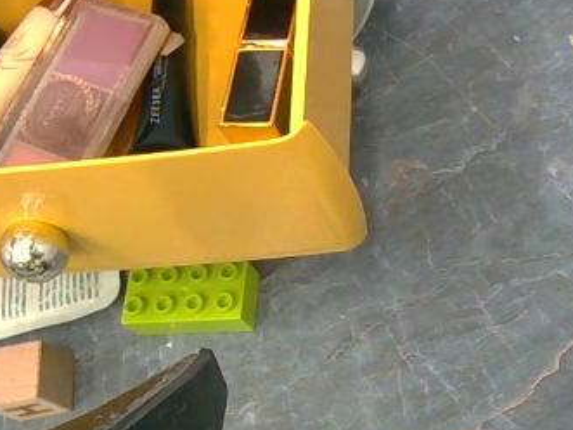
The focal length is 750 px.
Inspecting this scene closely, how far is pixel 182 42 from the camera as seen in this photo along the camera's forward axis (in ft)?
1.112

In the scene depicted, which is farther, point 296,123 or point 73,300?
point 73,300

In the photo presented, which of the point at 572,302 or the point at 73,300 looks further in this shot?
the point at 73,300

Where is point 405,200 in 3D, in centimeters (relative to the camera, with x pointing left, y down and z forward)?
(-6.4, -0.8, 39.6)

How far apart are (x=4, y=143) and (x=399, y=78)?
0.210m

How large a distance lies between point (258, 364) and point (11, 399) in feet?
0.381

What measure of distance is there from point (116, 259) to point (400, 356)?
0.456 feet

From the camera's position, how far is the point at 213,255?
295 millimetres

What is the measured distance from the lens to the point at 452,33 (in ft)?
1.438

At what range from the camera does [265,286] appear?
15.63 inches

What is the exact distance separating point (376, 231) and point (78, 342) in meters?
0.168

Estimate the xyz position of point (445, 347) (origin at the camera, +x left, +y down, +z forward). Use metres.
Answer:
(-0.076, 0.064, 0.350)

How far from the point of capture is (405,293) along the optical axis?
37.0cm

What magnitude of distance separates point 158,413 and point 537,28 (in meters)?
0.373

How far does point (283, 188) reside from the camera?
0.247 meters

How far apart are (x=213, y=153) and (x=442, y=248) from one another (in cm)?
17.9

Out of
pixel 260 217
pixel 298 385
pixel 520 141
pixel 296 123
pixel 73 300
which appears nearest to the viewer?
pixel 296 123

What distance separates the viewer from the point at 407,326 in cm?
36.2

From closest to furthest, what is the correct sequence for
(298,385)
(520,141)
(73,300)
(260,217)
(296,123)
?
(296,123)
(260,217)
(298,385)
(520,141)
(73,300)

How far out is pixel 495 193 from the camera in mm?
380

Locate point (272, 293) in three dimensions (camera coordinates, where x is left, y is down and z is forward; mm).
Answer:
(6, 41, 394)

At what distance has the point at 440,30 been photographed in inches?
17.40

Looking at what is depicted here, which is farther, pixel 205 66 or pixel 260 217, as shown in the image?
pixel 205 66
